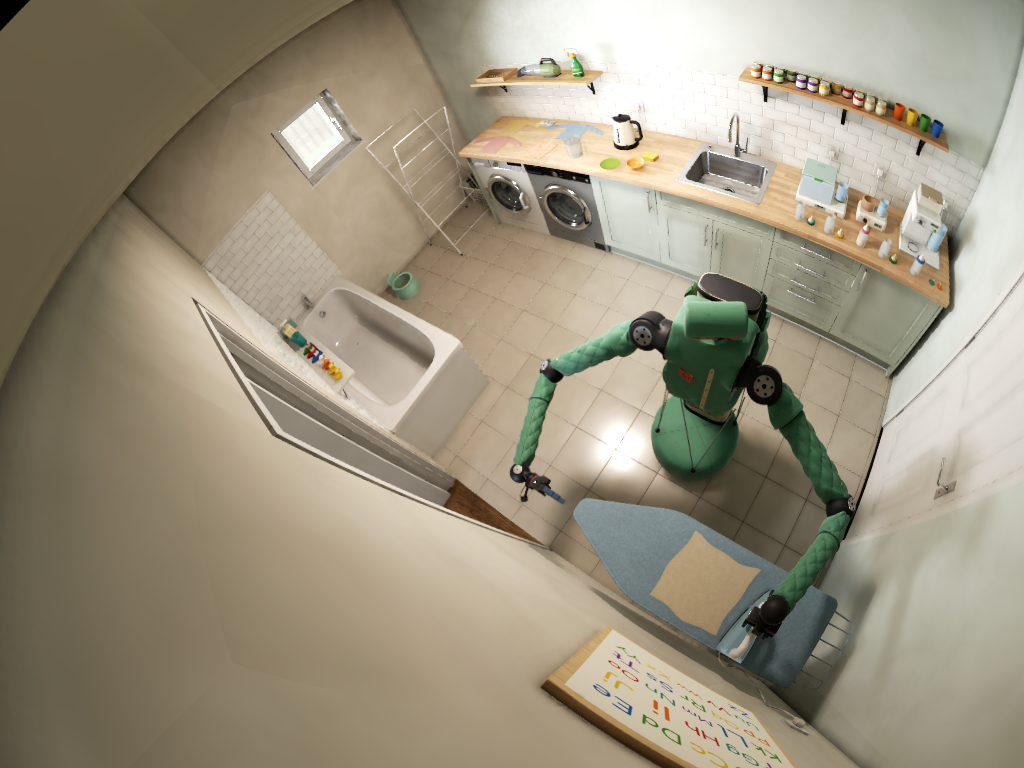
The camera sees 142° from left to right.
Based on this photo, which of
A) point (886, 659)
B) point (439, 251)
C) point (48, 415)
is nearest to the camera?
point (48, 415)

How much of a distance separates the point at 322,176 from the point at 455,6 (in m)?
1.778

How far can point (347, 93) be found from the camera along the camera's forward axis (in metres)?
2.634

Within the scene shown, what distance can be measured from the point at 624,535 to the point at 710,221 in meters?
1.892

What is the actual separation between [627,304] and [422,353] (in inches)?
63.56

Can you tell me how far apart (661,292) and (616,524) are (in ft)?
6.592

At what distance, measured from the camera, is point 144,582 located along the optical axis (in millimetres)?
149

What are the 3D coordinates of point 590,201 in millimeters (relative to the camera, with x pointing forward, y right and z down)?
(2791, 575, -1337)

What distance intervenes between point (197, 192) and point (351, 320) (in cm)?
182.7

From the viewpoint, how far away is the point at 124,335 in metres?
0.390

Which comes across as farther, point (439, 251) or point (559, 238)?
point (439, 251)

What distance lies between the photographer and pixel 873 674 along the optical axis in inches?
29.11

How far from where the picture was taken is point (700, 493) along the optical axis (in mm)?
2192

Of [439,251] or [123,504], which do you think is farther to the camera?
[439,251]

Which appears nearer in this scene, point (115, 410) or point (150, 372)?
point (115, 410)

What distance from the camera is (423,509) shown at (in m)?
0.994

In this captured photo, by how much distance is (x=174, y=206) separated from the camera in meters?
2.052

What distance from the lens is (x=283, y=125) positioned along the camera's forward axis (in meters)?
2.471

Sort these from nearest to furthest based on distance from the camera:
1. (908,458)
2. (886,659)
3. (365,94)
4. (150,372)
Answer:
(150,372), (886,659), (908,458), (365,94)

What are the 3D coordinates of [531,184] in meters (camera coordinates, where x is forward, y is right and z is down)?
(3.028, 0.155, -1.588)

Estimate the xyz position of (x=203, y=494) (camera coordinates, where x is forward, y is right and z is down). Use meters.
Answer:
(0.289, -0.276, 0.099)

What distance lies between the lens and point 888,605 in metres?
0.914

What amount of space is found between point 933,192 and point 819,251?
0.807 meters
